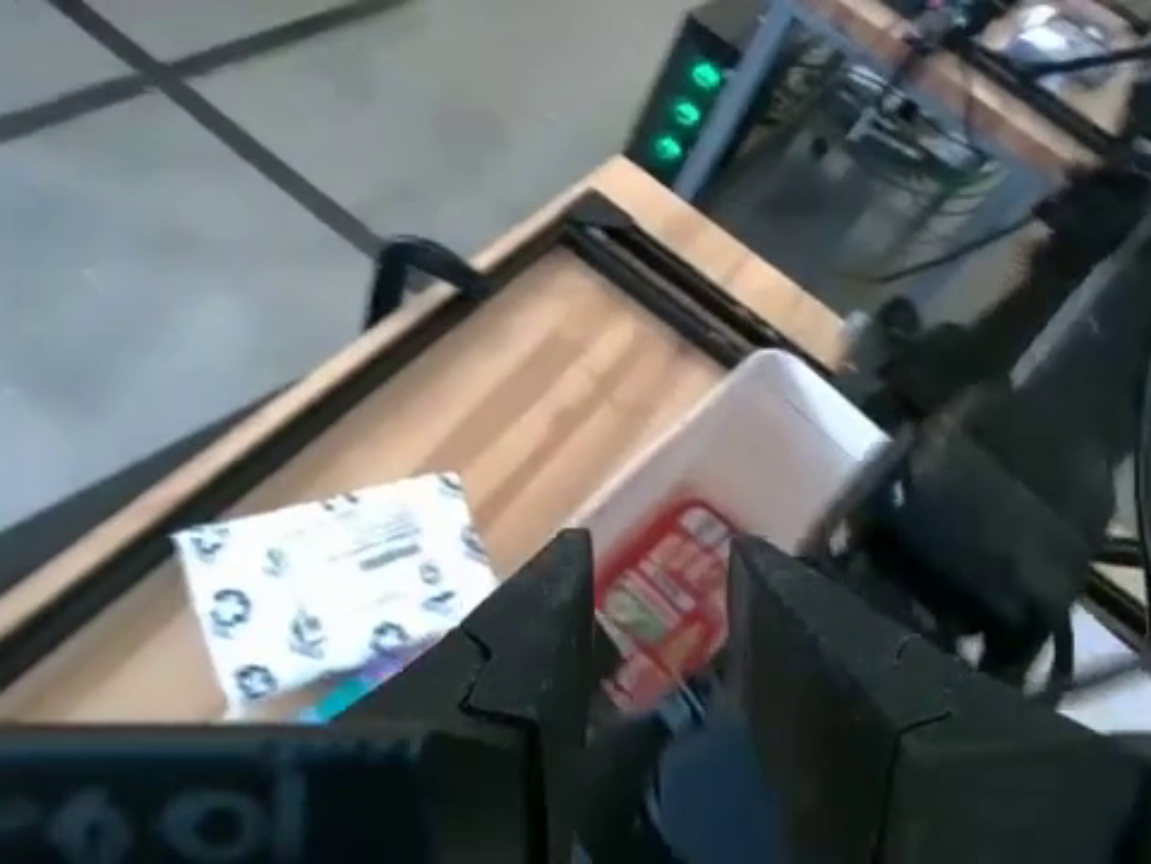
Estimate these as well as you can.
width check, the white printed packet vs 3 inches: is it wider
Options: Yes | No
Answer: Yes
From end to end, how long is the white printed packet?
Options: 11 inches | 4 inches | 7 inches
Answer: 7 inches
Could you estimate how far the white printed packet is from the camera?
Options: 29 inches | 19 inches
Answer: 19 inches
